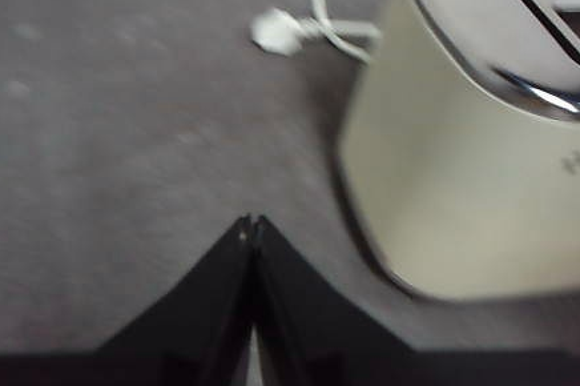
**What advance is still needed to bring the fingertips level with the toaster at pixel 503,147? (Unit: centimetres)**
14.0 cm

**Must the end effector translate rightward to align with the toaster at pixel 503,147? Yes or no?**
Yes

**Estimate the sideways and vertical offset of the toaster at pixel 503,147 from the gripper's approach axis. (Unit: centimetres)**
Right: 11.0 cm; down: 3.6 cm

